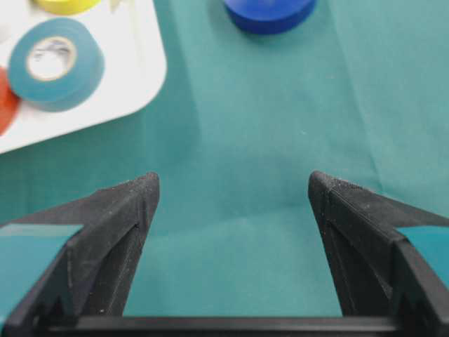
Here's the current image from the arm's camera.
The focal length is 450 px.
width (the teal tape roll near x=57, y=61)	0.068m
depth reading for the blue tape near x=261, y=17	0.319m
the teal tape roll near x=57, y=61 depth	0.350m
